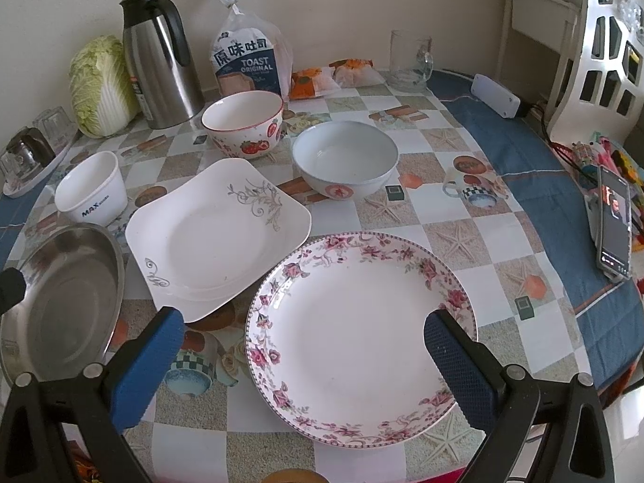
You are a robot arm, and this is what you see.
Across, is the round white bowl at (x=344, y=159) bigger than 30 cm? No.
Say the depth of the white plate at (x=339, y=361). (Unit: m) Approx. 0.209 m.
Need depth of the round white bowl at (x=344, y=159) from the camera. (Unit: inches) Approx. 13.1 in.
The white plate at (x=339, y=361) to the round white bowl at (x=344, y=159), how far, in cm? Approx. 22.3 cm.
